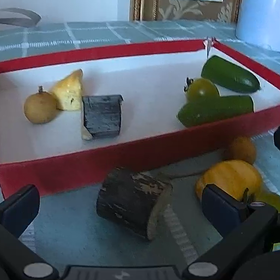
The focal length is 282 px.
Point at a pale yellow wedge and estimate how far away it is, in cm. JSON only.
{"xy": [70, 92], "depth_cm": 26.3}
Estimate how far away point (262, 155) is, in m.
0.229
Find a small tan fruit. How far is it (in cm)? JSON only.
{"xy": [39, 107], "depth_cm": 24.2}
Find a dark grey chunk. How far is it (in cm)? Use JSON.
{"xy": [101, 116], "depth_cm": 21.8}
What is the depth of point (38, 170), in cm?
16.7
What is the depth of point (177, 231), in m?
0.162
